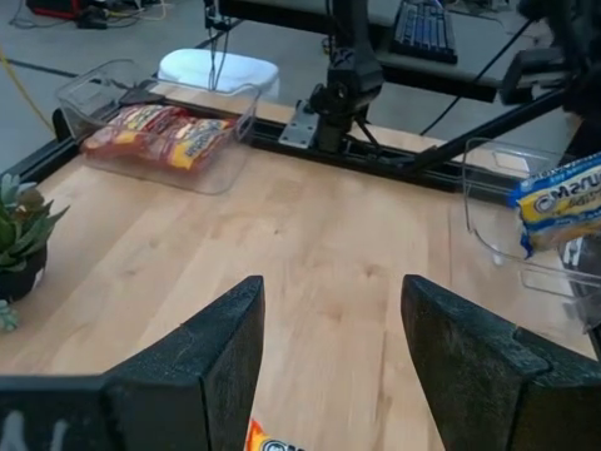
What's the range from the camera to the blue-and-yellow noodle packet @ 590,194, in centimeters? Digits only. 34.2
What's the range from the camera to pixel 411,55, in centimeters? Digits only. 92.1
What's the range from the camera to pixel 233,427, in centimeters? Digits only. 7.6
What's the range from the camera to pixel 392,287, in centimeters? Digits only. 48.3
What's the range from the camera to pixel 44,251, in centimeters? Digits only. 41.0
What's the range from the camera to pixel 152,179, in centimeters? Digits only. 58.4
